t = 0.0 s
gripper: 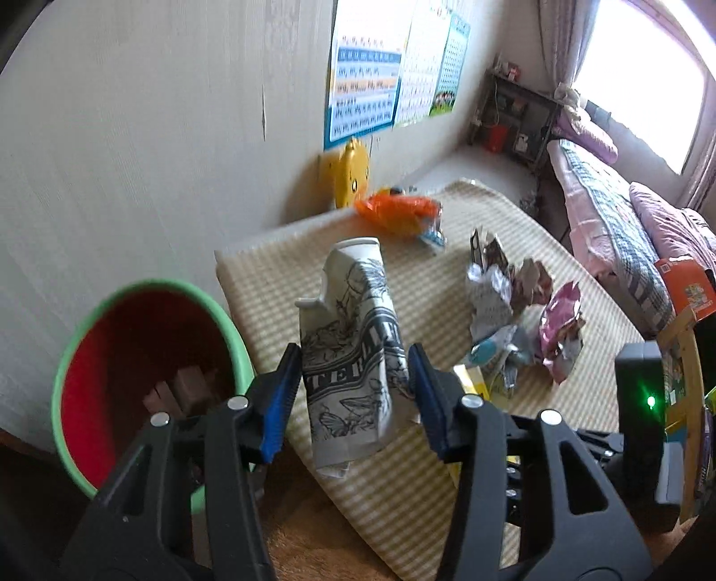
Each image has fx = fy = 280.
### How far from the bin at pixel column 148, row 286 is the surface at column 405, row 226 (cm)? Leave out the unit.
31.9

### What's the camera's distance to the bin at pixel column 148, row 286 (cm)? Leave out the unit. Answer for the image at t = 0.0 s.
23.6

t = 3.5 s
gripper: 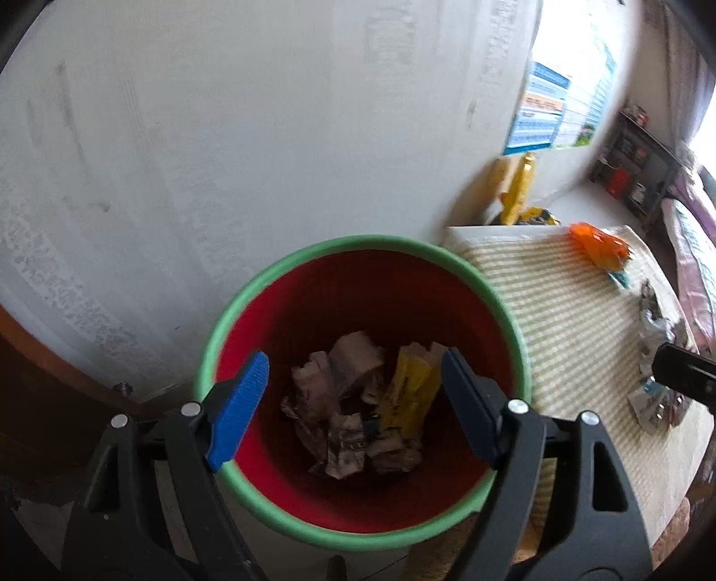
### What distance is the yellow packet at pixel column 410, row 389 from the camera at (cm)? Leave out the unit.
28.6

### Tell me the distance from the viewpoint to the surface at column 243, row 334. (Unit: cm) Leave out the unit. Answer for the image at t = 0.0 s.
25.6

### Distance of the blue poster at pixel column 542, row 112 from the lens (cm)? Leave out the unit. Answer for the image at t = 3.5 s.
54.8

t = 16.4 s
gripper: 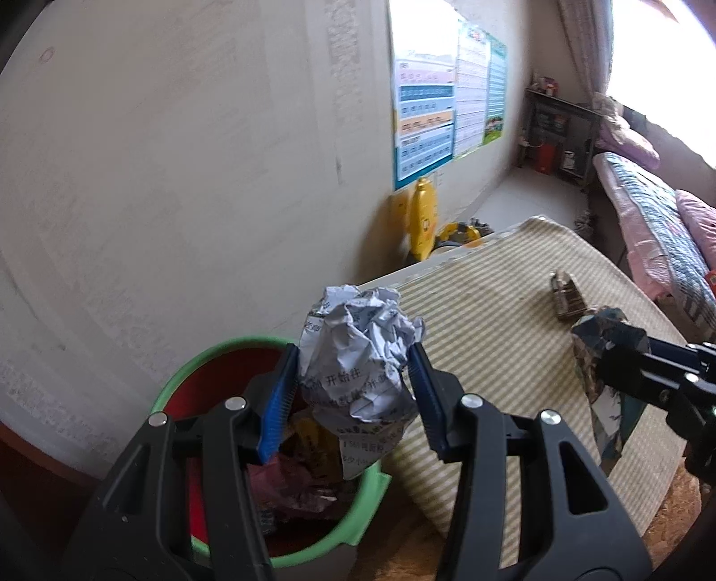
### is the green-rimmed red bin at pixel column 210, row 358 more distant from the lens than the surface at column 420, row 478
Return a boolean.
true

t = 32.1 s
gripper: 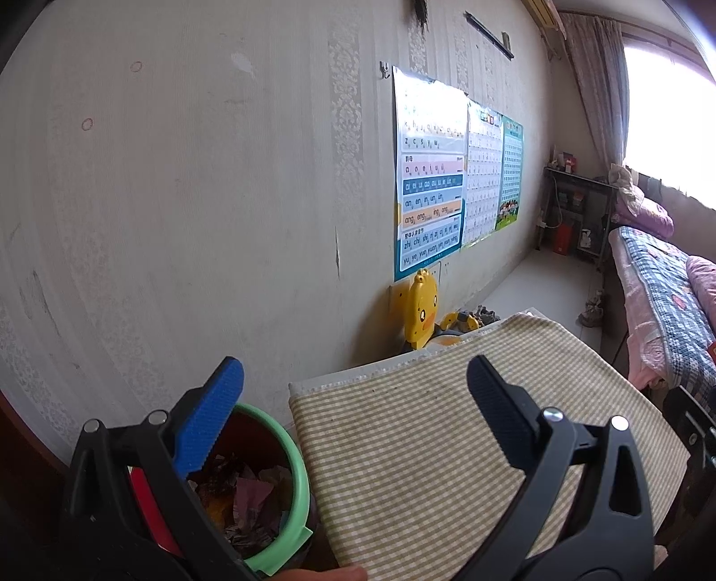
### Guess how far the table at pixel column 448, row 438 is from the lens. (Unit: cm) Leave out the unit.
29.6

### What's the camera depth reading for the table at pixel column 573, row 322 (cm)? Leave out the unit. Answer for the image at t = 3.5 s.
23.4

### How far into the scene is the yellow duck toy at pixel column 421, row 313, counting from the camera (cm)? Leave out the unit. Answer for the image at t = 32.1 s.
77.1

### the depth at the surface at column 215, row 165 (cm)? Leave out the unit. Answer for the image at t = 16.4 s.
33.2

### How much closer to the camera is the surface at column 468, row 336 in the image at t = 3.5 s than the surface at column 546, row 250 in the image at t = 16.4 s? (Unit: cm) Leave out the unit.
17.2

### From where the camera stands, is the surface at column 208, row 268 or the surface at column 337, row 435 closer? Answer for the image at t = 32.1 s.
surface at column 337, row 435

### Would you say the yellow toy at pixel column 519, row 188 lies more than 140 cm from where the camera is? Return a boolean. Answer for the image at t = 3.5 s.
false

